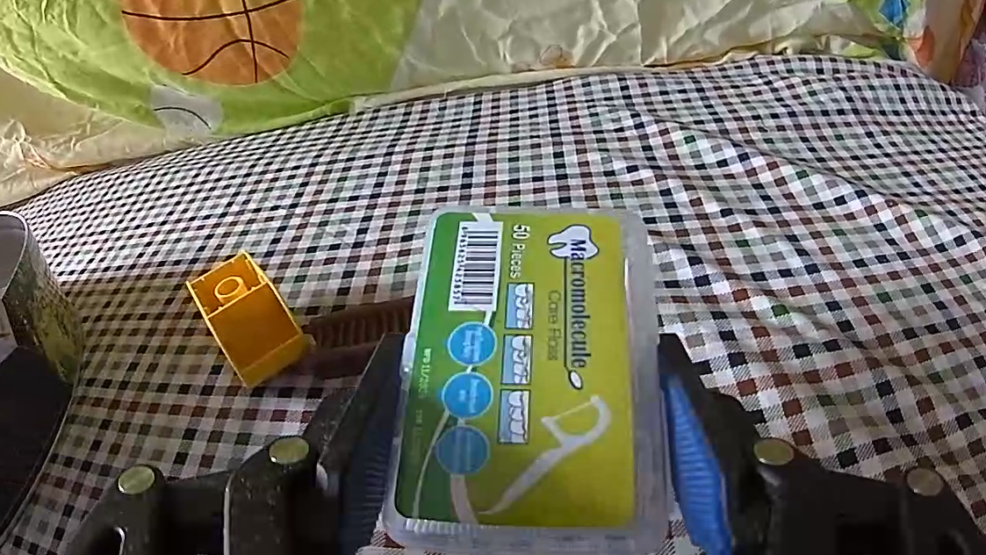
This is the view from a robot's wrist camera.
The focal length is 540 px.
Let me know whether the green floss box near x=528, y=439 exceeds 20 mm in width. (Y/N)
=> Y
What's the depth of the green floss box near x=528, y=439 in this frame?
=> 9.2 cm
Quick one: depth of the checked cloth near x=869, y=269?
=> 21.6 cm
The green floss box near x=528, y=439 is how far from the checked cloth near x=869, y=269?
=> 20.4 cm
